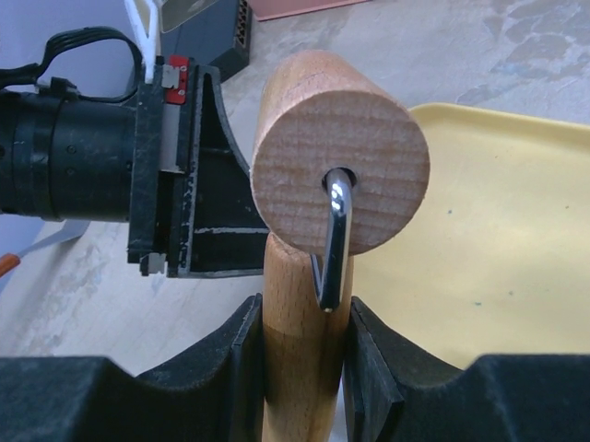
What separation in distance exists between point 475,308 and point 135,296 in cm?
28.1

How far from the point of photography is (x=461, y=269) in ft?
0.610

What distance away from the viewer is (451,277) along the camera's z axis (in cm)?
18.8

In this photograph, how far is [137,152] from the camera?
0.167 metres

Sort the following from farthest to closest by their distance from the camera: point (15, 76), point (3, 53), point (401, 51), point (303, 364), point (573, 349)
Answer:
point (3, 53) > point (401, 51) > point (15, 76) > point (573, 349) > point (303, 364)

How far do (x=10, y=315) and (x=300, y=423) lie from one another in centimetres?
53.0

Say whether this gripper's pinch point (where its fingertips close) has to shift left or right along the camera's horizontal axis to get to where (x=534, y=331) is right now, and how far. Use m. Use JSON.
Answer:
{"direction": "right", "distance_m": 0.093}

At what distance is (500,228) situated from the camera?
18.4cm

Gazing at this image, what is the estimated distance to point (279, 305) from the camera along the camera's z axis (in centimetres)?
10.3

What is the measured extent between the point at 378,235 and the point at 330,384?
5.5 centimetres

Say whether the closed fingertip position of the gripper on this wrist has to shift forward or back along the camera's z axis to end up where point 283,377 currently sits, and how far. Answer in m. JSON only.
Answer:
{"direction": "back", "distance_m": 0.039}

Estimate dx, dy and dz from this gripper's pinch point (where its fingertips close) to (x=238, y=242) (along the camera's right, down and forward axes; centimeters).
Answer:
(-3.3, -1.7, 5.9)

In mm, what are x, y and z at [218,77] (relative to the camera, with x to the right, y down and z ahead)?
(-35, -66, 185)

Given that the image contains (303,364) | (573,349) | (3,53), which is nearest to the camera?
(303,364)

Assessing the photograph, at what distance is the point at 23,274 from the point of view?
0.539m

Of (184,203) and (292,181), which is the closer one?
(292,181)

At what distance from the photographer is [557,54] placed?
0.208m

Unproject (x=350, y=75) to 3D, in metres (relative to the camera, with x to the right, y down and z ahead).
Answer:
(0.011, -0.029, 0.078)

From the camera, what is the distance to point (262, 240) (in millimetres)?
212

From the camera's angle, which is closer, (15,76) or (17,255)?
(15,76)

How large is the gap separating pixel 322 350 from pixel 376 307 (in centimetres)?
10.8

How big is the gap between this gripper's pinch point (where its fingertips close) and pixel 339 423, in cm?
8.4

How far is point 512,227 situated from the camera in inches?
7.11

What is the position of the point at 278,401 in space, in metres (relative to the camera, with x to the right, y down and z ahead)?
(-0.005, 0.051, 0.113)

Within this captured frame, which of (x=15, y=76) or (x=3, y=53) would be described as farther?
(x=3, y=53)

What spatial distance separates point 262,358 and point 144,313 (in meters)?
0.251

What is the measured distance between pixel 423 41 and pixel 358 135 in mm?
246
